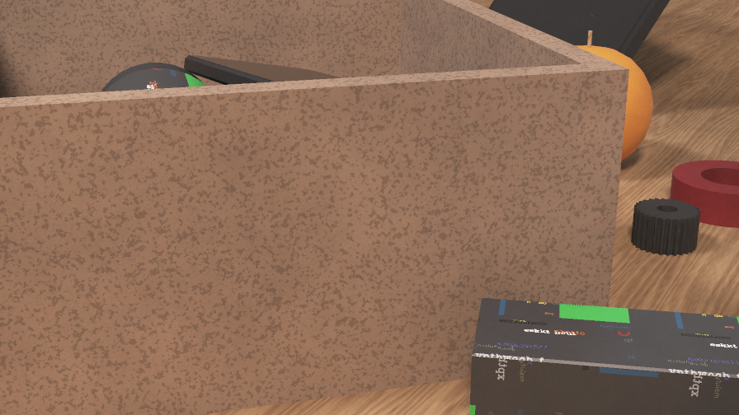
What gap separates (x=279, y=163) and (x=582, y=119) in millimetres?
114

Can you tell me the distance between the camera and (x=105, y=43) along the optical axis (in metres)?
0.574

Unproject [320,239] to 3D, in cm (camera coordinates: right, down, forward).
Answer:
(-1.8, 1.1, 37.4)

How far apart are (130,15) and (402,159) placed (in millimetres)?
260

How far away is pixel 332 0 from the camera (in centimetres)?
59.9

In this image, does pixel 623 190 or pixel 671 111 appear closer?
pixel 623 190

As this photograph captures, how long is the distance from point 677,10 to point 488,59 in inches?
33.07

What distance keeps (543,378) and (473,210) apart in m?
0.072

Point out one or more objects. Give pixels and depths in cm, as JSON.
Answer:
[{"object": "gear", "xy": [666, 226], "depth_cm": 52.6}]

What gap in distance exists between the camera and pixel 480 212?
0.388 metres

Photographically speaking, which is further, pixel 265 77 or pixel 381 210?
pixel 265 77

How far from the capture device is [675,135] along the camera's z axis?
737mm

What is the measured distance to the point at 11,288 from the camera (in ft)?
1.150

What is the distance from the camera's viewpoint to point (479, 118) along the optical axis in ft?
1.231

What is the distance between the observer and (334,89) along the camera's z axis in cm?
35.7

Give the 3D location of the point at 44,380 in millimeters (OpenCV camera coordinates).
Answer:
(-113, 60, 365)

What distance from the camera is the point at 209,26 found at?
586 millimetres
